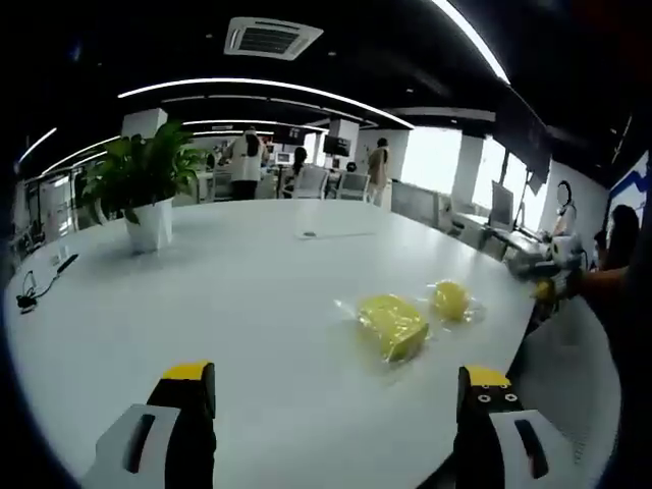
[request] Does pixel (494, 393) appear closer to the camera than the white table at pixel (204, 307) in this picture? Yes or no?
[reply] Yes
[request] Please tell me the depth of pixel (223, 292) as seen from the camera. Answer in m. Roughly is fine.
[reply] 0.3 meters
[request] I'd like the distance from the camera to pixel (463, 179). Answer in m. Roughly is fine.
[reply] 3.9 meters
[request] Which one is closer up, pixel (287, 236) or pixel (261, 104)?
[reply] Pixel (287, 236)
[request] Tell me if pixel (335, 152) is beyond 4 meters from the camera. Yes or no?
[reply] No
